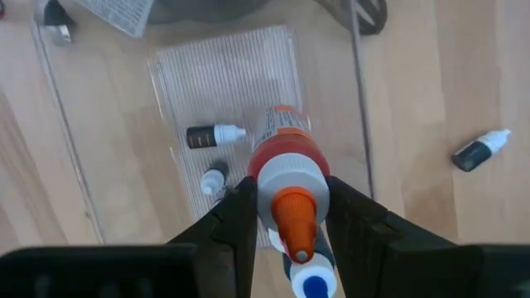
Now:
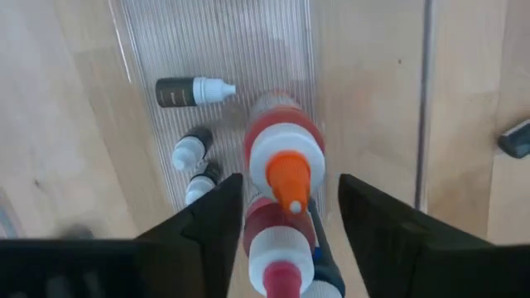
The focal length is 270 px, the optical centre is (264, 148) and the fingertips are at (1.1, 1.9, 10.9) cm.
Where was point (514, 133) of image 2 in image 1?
[461, 152]
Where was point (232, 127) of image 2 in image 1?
[243, 161]
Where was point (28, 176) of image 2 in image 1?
[81, 209]
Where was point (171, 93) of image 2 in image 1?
[198, 138]
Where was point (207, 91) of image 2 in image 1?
[225, 134]
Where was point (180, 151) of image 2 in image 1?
[206, 181]
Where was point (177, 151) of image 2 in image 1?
[205, 180]
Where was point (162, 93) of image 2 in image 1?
[192, 138]
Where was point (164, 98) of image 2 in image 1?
[193, 141]
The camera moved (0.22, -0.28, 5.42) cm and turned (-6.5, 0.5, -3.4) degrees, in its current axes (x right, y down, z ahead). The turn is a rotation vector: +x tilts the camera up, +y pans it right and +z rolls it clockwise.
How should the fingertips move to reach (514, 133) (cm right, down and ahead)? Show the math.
Same point in image 1: (461, 152)
Lens distortion: small
Without the rotation = (461, 152) rotated by (6.5, -0.5, 3.4) degrees = (458, 133)
Parallax in x = 458 − 514 = -56 px
Pixels from centre = 458 − 264 = 194 px
Depth = (focal length × move right − pixels from centre × move ahead) / parallax = (270 × 0.22 − 194 × 5.42) / (-56) = (59.4 − 1051.48) / (-56) = -992.08 / (-56) = 17.7 cm
Right of the camera ≈ 16.7 cm
Down from the camera ≈ -1.0 cm
Offset = (right, down, depth) − fingertips = (16.7, -1.0, 17.7) − (1.1, 1.9, 10.9) = (15.6, -2.9, 6.8) cm
Is that point where the fingertips would close? no
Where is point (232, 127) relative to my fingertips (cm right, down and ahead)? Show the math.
Same point in image 1: (243, 161)
Lens distortion: small
Without the rotation = (243, 161) rotated by (6.5, -0.5, 3.4) degrees = (241, 129)
Parallax in x = 241 − 232 = 9 px, too small to triangulate
Depth ≈ 19.1 cm
Right of the camera = (x − centre x) × depth / focal length = (232 − 264) × 19.1 / 270 = -2.3 cm
Down from the camera = (y − centre y) × depth / focal length = (127 − 148) × 19.1 / 270 = -1.5 cm
Offset = (right, down, depth) − fingertips = (-2.3, -1.5, 19.1) − (1.1, 1.9, 10.9) = (-3.4, -3.4, 8.2) cm
Is that point where the fingertips would close? no
